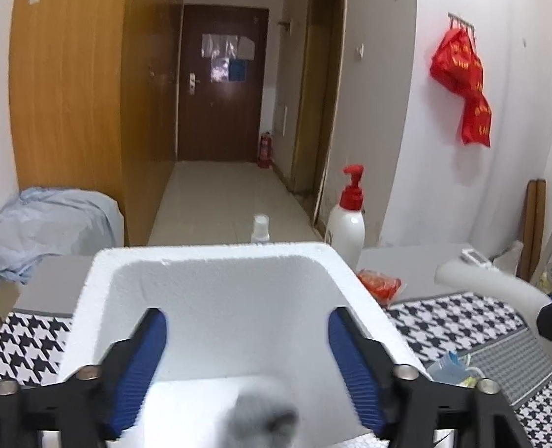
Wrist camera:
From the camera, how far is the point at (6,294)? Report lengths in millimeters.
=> 771
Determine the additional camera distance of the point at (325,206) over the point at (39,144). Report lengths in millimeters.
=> 1192
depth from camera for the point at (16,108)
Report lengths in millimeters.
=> 929
